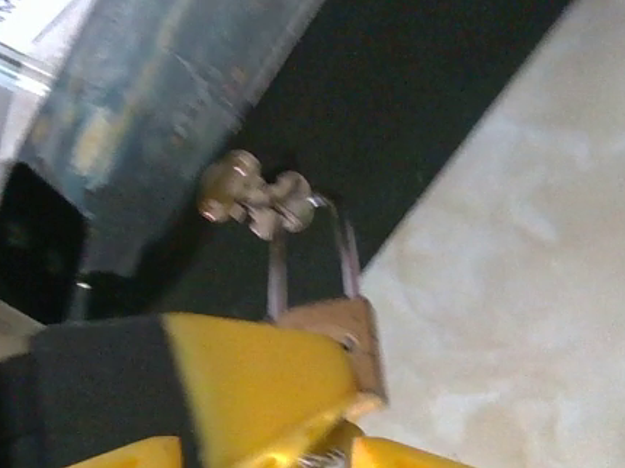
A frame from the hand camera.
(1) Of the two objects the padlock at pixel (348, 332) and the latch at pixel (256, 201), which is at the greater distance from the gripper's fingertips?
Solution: the latch
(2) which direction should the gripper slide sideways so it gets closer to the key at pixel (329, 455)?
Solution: right
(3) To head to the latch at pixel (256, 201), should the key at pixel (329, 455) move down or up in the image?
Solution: up
